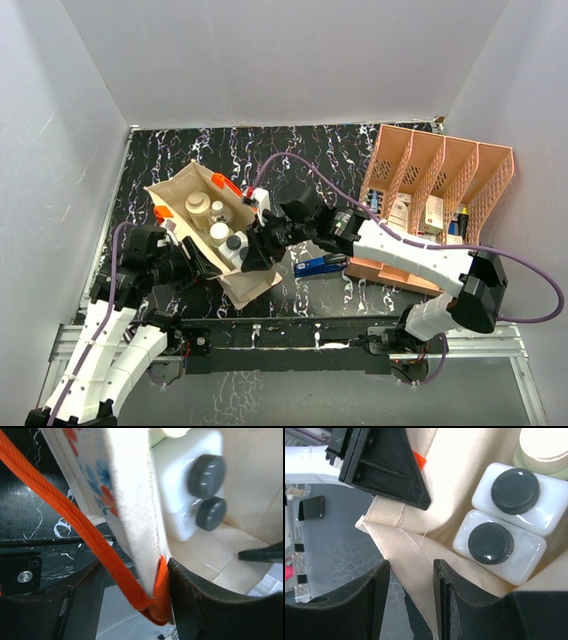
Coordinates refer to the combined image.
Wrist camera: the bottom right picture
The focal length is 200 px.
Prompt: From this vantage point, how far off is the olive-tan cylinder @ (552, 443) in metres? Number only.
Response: 0.164

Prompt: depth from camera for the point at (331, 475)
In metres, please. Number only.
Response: 0.315

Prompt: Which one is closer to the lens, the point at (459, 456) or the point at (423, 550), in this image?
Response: point at (423, 550)

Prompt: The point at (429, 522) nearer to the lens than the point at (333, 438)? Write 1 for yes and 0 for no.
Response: 0

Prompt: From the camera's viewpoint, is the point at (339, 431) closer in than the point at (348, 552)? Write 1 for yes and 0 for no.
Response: 1

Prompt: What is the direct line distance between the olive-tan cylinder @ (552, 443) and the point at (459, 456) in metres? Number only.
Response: 0.078

